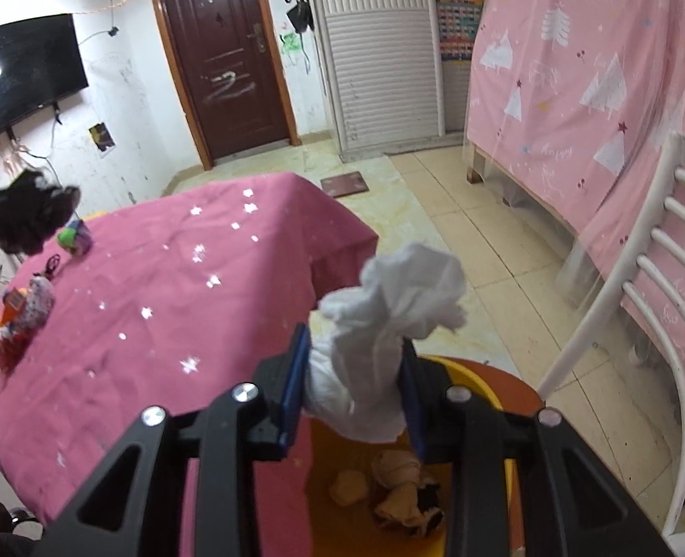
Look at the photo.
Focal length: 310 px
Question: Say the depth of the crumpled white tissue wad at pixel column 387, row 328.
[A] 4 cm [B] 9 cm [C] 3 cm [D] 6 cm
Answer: B

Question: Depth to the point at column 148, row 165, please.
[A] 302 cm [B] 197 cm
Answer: B

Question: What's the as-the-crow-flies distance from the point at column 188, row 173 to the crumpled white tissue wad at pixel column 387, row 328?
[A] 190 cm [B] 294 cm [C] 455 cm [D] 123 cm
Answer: B

